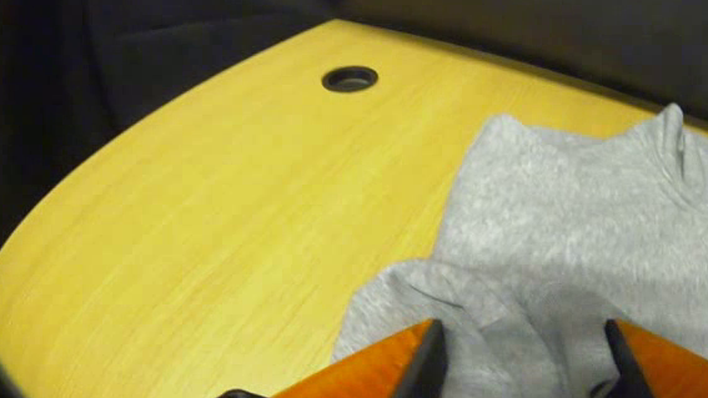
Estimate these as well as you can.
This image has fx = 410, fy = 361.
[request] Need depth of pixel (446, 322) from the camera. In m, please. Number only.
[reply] 0.147
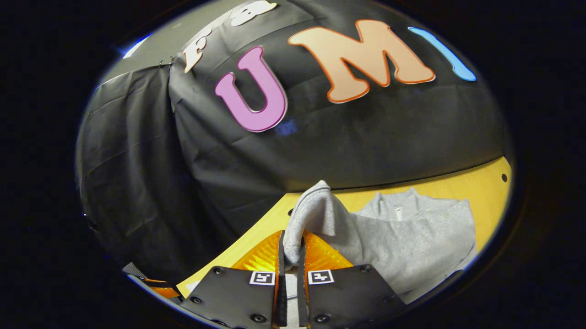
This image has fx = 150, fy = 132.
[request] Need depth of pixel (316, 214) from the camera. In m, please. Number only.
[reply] 0.133
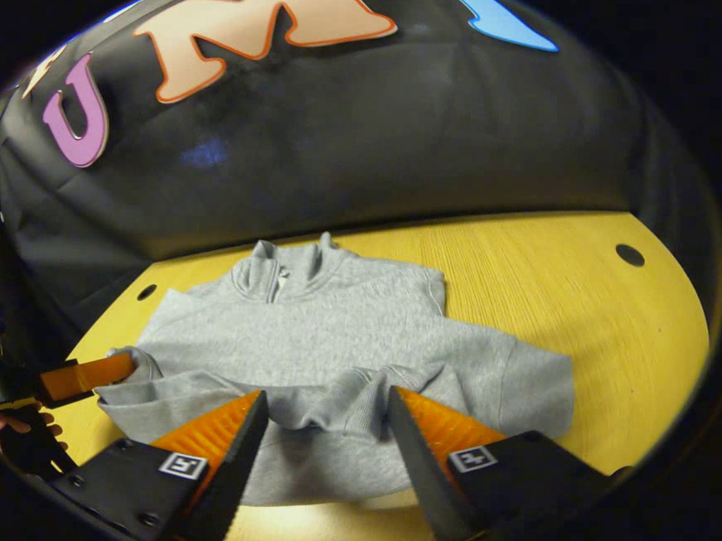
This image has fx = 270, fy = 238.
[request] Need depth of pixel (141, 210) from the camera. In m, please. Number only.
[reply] 0.376
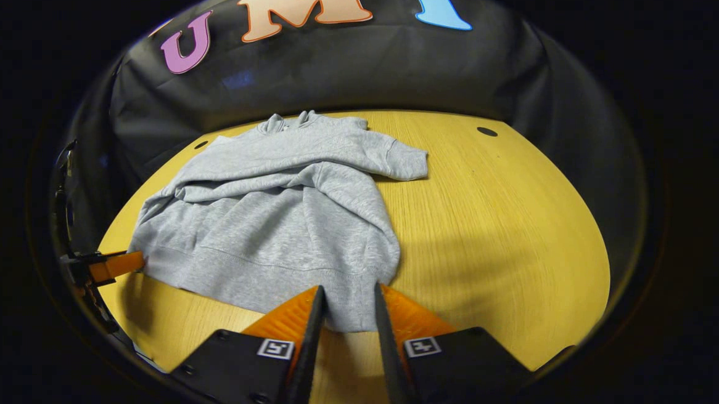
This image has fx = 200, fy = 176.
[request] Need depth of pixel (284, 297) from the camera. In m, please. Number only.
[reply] 0.136
